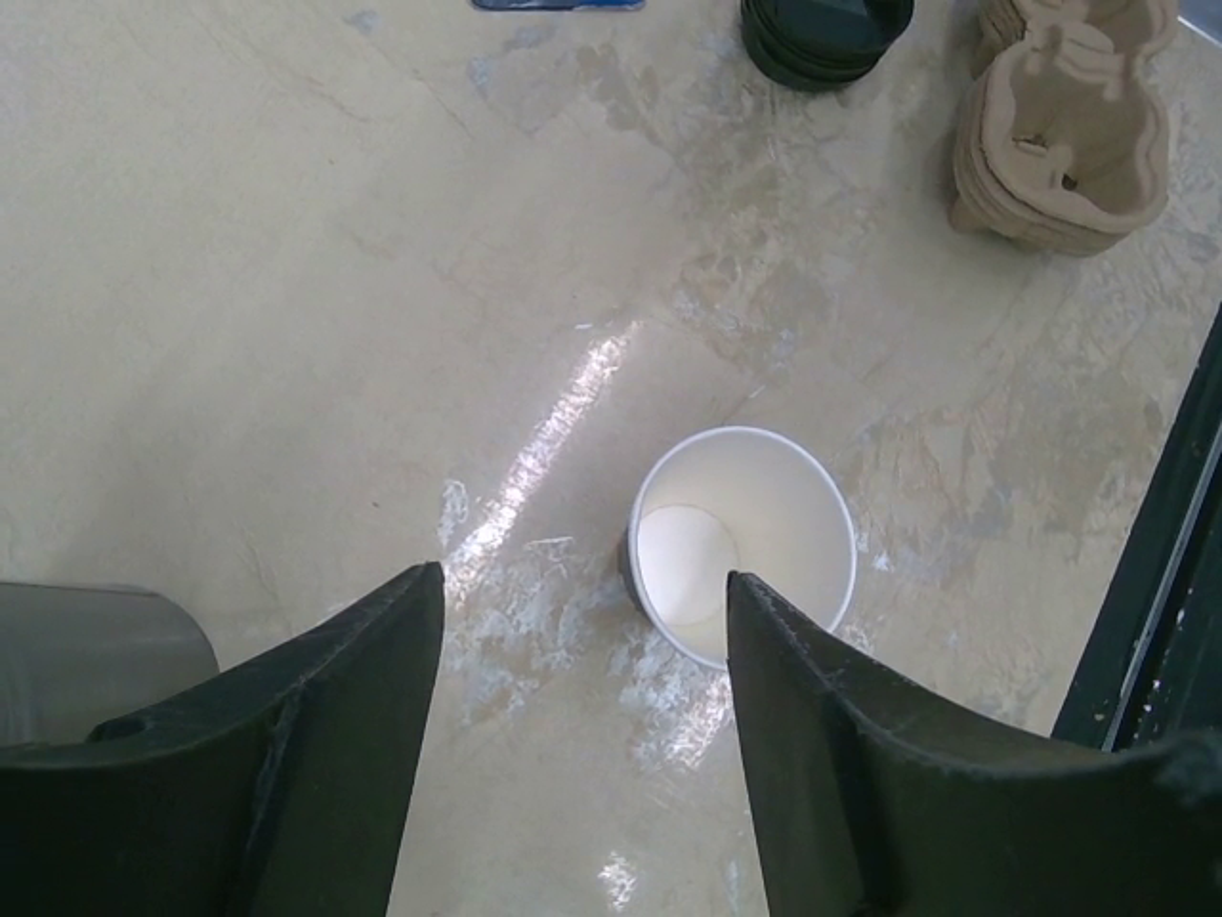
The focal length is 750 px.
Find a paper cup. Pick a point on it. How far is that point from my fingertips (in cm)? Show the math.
Where the fingertips would meet: pixel (582, 587), depth ≈ 14.8 cm
Paper cup: pixel (736, 497), depth ≈ 34.9 cm
Ahead = object depth - fingertip depth = 34.9 - 14.8 = 20.1 cm
Right of the fingertips ≈ 6.1 cm
Down from the fingertips ≈ -0.9 cm
Distance = sqrt(ahead^2 + right^2 + down^2) = sqrt(20.1^2 + 6.1^2 + (-0.9)^2) = 21.0 cm
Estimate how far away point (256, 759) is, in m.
0.071
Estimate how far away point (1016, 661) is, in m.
0.396
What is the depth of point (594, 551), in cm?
37.3
